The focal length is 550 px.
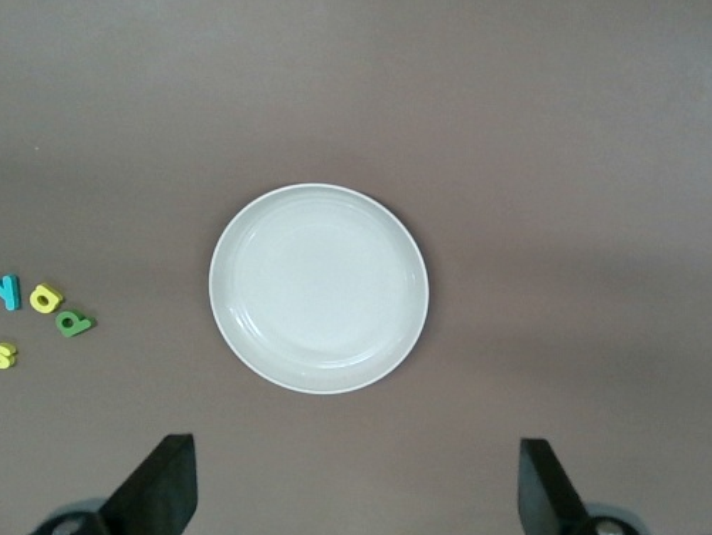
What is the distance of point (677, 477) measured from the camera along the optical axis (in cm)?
53.4

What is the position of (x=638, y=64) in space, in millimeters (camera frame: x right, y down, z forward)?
(239, -172, 441)

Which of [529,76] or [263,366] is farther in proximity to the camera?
[263,366]

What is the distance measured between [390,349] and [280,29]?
0.985 ft

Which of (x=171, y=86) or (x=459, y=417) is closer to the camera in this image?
(x=171, y=86)

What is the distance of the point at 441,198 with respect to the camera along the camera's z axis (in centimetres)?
49.0

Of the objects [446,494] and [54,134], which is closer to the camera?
[54,134]

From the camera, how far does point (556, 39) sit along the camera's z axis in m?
0.443

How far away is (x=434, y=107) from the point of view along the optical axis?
18.48 inches

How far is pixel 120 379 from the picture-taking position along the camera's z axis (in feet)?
1.888

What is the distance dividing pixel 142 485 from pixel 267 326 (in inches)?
16.20

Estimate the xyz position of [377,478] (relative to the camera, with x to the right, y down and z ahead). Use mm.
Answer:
(23, 218, 573)

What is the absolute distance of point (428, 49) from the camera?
0.457 metres

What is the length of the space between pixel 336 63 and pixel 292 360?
27.7cm

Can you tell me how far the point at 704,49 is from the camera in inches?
16.99

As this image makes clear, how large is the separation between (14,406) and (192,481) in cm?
54.4

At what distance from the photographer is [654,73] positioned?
44.1 cm

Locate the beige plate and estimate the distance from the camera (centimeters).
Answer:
(317,289), 52.1 centimeters
